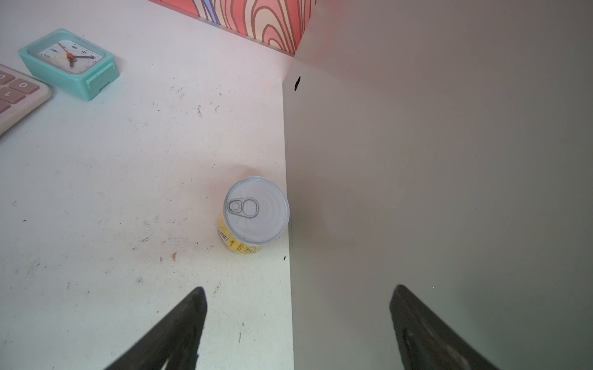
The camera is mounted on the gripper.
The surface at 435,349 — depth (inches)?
2.4 in

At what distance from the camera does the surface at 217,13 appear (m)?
0.427 m

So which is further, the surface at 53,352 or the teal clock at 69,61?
the teal clock at 69,61

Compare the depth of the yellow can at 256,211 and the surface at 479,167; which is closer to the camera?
the surface at 479,167

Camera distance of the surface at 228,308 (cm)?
23.3 cm

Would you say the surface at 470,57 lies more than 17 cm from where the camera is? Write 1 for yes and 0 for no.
0

